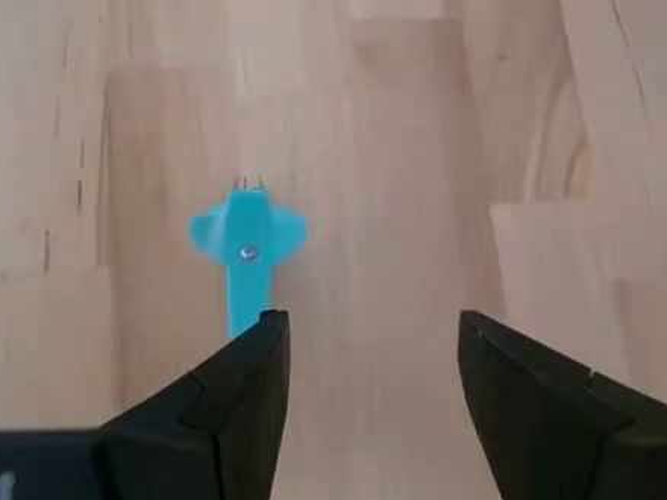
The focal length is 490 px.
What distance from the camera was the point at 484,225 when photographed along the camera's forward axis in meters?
0.186

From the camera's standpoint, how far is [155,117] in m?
0.178

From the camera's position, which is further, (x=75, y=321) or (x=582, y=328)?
(x=582, y=328)

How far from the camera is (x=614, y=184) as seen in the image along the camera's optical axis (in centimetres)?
19.6

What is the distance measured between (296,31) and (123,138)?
77mm

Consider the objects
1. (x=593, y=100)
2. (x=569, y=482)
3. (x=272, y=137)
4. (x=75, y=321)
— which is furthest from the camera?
(x=593, y=100)

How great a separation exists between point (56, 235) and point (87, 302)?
0.025 m

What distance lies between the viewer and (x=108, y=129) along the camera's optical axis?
175 mm

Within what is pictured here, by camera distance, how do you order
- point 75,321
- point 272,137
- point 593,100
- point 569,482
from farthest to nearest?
point 593,100 → point 272,137 → point 75,321 → point 569,482

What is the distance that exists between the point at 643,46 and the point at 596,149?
56 mm

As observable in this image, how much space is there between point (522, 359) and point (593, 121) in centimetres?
15.9

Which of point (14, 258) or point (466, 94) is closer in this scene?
point (14, 258)

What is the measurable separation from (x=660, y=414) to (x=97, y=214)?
16.7 cm

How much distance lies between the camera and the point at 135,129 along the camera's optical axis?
6.93 inches

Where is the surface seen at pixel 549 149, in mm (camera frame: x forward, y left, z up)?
(195, -86, 40)

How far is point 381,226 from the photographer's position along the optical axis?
0.181 meters

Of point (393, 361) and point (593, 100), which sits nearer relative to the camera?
point (393, 361)

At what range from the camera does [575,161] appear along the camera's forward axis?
19.6 cm

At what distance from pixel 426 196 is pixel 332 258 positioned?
0.043 metres

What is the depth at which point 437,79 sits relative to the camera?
195 mm

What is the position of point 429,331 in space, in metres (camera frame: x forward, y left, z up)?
(0.176, -0.034, -0.029)

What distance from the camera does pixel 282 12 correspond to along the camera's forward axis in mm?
192

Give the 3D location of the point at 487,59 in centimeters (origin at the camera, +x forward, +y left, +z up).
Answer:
(19.9, -6.3, 7.7)
